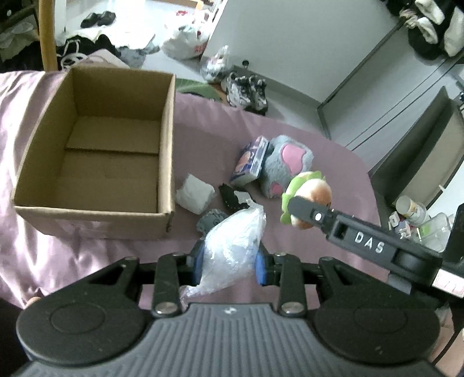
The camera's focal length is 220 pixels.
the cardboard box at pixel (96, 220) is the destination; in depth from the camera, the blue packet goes closer
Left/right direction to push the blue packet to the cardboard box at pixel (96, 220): left.
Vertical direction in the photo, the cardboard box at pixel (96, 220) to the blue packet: up.
